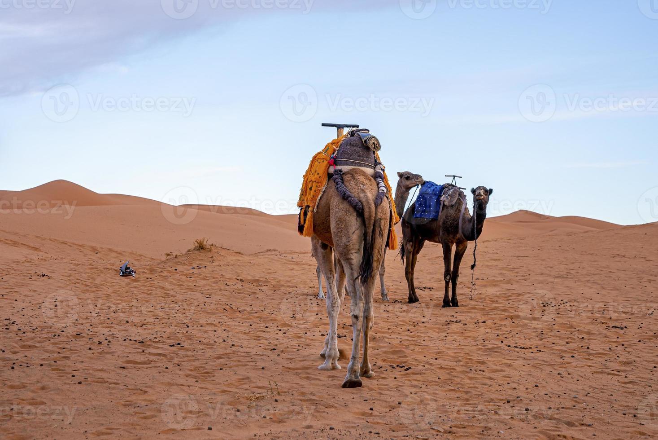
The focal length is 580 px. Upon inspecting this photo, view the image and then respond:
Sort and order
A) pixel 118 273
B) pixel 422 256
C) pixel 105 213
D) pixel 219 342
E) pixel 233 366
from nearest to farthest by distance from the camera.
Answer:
pixel 233 366 → pixel 219 342 → pixel 118 273 → pixel 422 256 → pixel 105 213

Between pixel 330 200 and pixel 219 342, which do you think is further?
pixel 219 342

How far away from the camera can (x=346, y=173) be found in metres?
7.13

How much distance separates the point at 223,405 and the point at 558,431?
3167 mm

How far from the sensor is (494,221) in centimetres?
5878

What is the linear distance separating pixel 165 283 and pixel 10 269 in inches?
139

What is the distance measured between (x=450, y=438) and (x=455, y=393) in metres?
1.37

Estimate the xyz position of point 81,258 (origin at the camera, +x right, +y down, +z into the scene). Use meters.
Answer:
(-7.97, 1.23, 18.53)

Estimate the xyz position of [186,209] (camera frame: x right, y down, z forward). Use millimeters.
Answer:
(-10454, -808, 42344)

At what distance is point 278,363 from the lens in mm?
7441

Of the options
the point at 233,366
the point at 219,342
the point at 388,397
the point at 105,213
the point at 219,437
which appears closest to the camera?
the point at 219,437

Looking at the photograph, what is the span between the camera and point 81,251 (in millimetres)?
20109

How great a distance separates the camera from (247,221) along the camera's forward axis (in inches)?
1516

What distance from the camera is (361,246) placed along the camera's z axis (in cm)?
658

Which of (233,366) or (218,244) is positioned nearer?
(233,366)

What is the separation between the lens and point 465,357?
7973mm

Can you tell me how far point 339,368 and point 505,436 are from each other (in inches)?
103

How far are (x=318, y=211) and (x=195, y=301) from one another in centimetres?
564

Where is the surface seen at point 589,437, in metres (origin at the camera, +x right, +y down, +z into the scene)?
(2.32, 1.94, 5.14)

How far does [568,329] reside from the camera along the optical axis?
10.1 meters

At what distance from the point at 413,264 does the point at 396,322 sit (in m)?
3.21

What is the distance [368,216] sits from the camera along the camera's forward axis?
258 inches

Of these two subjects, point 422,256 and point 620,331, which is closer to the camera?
point 620,331
